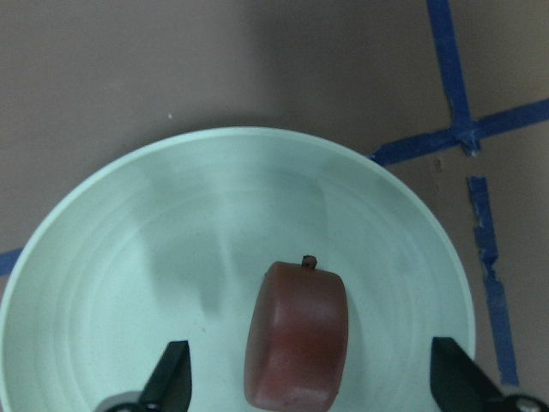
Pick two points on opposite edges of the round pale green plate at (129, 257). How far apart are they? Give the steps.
Physical size ≈ 17.7 cm
Edges: (14, 269), (463, 269)
Size in pixels = 463 − 14 = 449 px
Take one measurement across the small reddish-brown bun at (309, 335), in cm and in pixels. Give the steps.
Physical size ≈ 3.9 cm
Edges: (249, 327), (347, 341)
Size in pixels = √((347 − 249)² + (341 − 327)²) = 99 px
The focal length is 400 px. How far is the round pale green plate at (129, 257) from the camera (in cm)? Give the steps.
Depth = focal length × physical size ÷ size in pixels = 400 × 17.7 ÷ 449 = 15.8 cm
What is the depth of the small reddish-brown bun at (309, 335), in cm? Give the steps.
Depth = focal length × physical size ÷ size in pixels = 400 × 3.9 ÷ 99 = 15.8 cm
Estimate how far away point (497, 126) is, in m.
0.186
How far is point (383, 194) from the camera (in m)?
0.164
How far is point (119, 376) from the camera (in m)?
0.184
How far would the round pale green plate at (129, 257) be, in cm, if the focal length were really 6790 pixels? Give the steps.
Depth = focal length × physical size ÷ size in pixels = 6790 × 17.7 ÷ 449 = 267.7 cm
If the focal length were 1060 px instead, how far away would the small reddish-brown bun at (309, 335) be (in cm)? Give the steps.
Depth = focal length × physical size ÷ size in pixels = 1060 × 3.9 ÷ 99 = 41.8 cm
